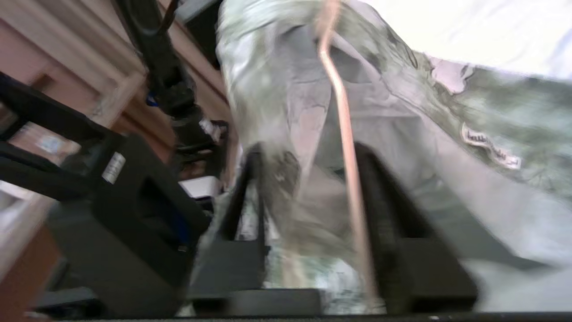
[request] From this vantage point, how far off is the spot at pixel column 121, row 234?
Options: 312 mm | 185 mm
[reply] 312 mm
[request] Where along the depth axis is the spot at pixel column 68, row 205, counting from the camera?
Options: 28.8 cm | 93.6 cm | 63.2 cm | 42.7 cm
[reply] 28.8 cm
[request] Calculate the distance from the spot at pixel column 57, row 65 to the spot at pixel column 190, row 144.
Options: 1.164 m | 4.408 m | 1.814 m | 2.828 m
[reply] 1.164 m
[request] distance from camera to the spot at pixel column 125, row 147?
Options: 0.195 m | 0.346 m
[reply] 0.346 m
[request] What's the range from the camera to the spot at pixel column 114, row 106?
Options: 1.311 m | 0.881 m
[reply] 1.311 m
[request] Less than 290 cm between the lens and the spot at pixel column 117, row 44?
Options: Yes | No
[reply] Yes
